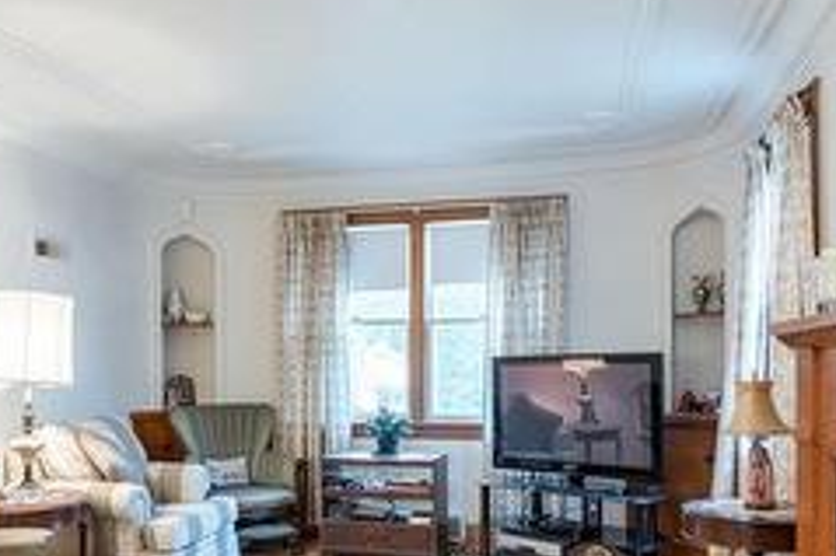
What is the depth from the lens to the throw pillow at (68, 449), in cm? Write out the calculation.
Opposite edges: (38, 463), (91, 464)
Actual size parallel to the image plane ~ 27.0 cm
Size in pixels = sqrt((91 - 38)**2 + (464 - 463)**2) = 53 px
Focal length ~ 780 px
Depth = focal length * actual size / size in pixels = 780 * 27.0 / 53 = 397.4 cm
